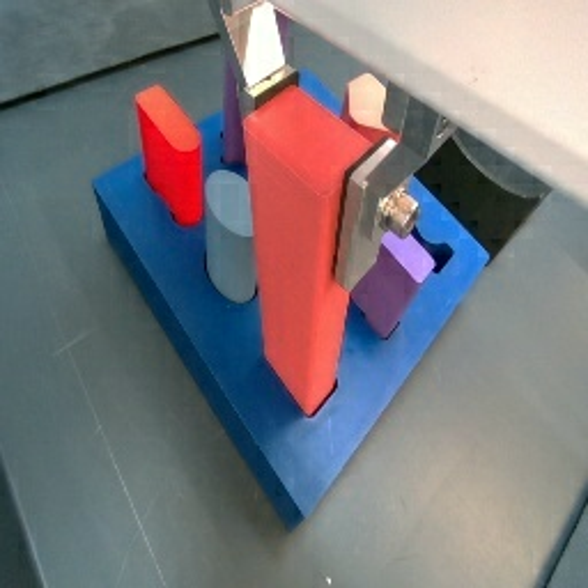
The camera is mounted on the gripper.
Query: Figure out whether pixel (33, 543) or pixel (136, 318) is nearer the camera. Answer in a sentence.
Result: In this photo, of pixel (136, 318) and pixel (33, 543), the one closer to the camera is pixel (33, 543).
Query: Tell me how far into the scene pixel (207, 407) sits, measured from the camera. I need it in centimetres. Answer in a sentence.
Result: Pixel (207, 407) has a depth from the camera of 25.8 cm.
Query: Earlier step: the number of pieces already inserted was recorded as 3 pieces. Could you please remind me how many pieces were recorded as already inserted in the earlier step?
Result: 3 pieces
Query: what depth is pixel (435, 180) at
I need it in centimetres. Answer in a sentence.
Result: From the viewpoint of this photo, pixel (435, 180) is 38.3 cm away.
Query: distance camera the board near (230, 380)
I need it in centimetres. Answer in a sentence.
Result: The range from the camera to the board near (230, 380) is 21.8 cm.
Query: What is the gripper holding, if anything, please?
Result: A red rectangular block
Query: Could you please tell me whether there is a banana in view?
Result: No, there isn't.
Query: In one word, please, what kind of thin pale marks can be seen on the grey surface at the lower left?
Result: Scratches
